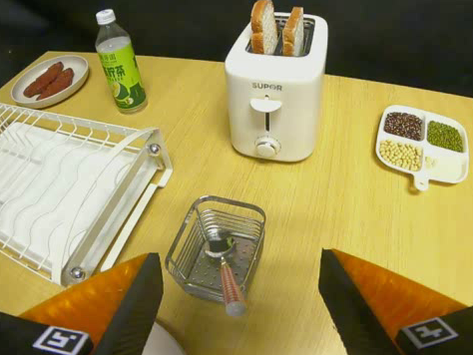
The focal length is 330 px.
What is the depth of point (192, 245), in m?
0.32
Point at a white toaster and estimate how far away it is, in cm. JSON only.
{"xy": [274, 83], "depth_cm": 36.4}
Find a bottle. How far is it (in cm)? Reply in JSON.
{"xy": [115, 48], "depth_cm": 47.7}
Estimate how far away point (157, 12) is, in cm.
70.8
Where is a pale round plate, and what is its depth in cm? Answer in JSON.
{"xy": [75, 63], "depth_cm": 70.2}
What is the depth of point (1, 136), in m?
0.52
